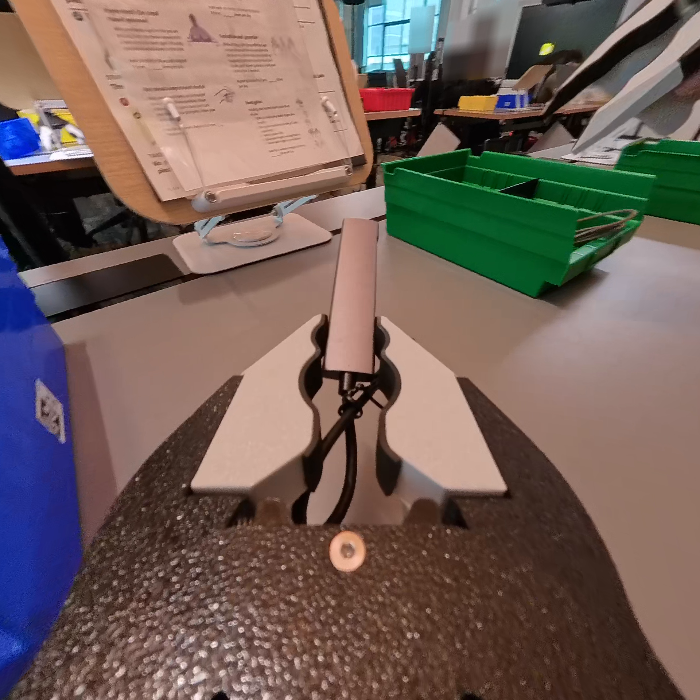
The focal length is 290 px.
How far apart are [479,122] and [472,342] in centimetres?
361.7

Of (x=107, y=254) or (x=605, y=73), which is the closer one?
(x=605, y=73)

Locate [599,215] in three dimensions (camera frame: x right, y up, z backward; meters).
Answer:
(0.331, 0.178, -0.390)

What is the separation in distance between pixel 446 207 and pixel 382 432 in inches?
15.29

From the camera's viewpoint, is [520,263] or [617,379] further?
[520,263]

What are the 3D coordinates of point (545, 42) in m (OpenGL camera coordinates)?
(2.968, 4.663, -4.448)

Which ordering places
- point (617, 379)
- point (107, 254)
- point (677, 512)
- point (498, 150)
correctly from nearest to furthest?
point (677, 512), point (617, 379), point (107, 254), point (498, 150)

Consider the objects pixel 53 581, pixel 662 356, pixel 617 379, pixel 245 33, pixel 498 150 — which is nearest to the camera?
pixel 53 581

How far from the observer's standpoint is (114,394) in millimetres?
247

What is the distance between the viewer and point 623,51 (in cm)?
24.8

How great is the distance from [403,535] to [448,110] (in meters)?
3.798

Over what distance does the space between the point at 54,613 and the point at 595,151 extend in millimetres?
1576

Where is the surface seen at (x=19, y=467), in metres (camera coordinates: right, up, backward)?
(-0.156, -0.056, -0.139)

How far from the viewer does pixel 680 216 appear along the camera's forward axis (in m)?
0.544

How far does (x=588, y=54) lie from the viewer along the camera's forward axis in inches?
162.37

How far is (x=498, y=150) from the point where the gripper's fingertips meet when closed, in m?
3.568

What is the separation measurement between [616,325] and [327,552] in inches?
15.44

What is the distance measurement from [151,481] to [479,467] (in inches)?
2.90

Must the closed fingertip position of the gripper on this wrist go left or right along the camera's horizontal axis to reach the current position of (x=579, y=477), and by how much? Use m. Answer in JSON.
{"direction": "right", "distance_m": 0.151}

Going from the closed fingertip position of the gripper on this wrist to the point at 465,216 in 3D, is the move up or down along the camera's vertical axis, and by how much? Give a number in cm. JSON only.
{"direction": "up", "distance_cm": 15.2}

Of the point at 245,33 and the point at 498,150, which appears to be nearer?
the point at 245,33

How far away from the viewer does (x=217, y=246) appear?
462 mm

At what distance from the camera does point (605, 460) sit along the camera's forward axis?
20.1 cm

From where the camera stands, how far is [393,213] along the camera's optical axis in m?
0.466

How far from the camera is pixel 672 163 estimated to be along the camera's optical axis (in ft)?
1.712

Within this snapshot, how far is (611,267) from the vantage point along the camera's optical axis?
1.335 feet

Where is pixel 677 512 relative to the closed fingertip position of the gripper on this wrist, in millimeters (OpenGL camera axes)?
(196, -112, -23)
